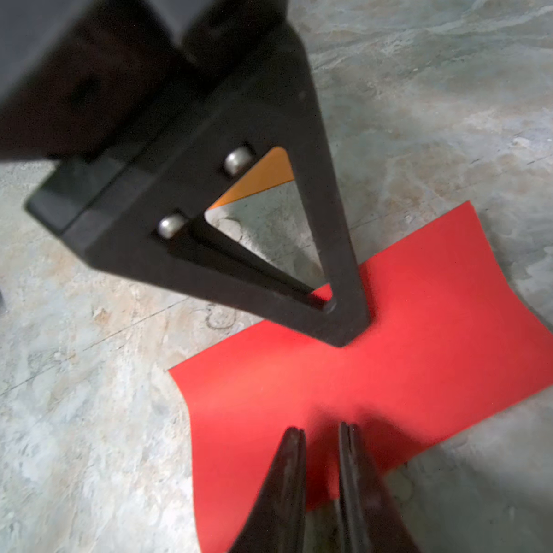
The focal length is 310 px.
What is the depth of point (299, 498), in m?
0.076
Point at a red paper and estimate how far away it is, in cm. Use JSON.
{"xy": [453, 354], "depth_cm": 10.1}
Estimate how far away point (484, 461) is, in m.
0.088
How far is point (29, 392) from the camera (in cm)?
13.8
